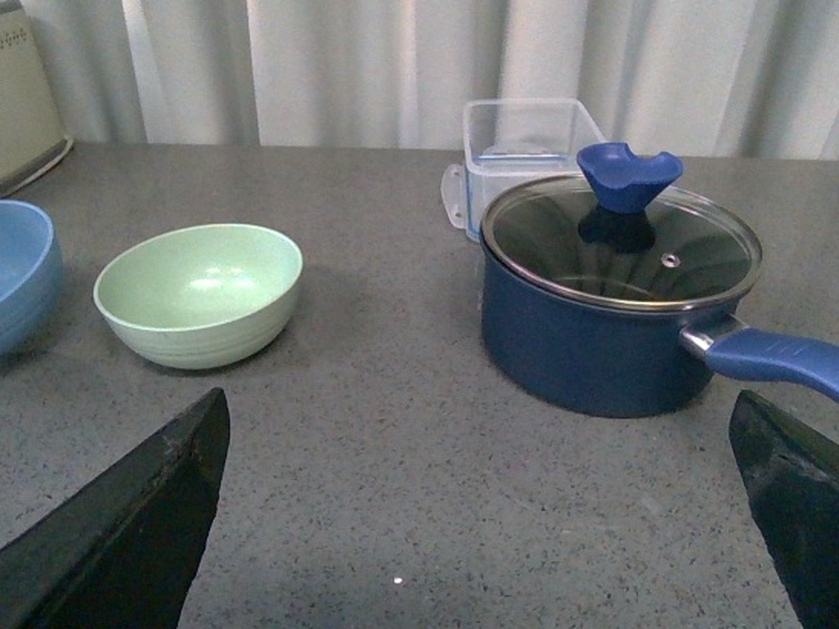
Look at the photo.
Query: Suppose a camera move to centre the long handle at 746,353 is too small. Which side of centre will the long handle at 746,353 still be on, right or left?
Result: right
Query: Moving sideways, through which edge could the green bowl at 197,298 leave the frame only after the longer trip: right or left?
Result: right
Query: Suppose the image is mirrored so that its top and bottom trade places. Is the green bowl at 197,298 then on the left or right side?
Result: left
